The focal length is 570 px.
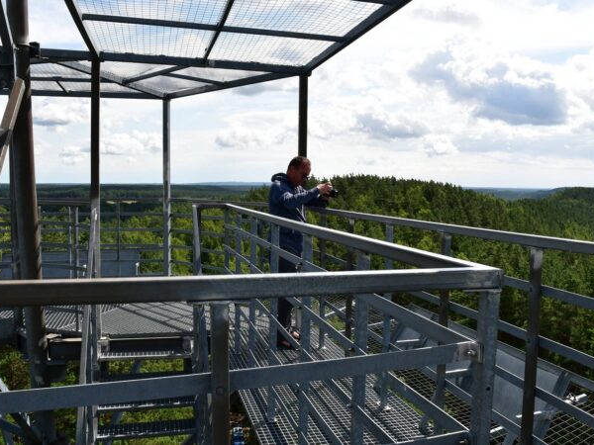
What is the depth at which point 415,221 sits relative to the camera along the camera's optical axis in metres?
4.31

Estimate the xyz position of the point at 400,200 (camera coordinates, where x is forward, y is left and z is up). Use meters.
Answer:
(77.11, -14.03, 3.01)

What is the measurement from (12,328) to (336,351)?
348 centimetres

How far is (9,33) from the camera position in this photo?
12.1 feet

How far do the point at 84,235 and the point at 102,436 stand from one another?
6431 mm

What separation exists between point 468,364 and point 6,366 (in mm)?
22892

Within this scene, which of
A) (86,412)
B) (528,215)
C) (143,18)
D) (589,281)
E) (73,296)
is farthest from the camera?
(528,215)

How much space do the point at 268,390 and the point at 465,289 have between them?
2.66 m

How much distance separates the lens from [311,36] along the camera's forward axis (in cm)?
528

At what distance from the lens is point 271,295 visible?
51.2 inches

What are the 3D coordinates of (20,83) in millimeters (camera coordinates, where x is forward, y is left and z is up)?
(3461, 1670, 840)

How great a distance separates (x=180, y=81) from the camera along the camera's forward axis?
24.8ft

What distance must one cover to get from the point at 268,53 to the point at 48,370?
369 centimetres

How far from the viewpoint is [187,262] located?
7.19 metres

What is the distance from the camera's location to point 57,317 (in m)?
6.33

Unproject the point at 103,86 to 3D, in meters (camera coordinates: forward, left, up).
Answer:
(8.30, 2.80, 1.97)

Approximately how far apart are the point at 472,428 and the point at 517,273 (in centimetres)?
4366

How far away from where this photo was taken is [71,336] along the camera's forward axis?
5.53 metres

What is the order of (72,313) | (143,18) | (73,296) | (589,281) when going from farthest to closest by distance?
1. (589,281)
2. (72,313)
3. (143,18)
4. (73,296)

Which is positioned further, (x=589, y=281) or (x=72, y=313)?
(x=589, y=281)

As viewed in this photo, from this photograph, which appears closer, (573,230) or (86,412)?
(86,412)

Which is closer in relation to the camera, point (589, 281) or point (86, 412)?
point (86, 412)

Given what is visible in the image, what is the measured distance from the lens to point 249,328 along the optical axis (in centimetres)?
405
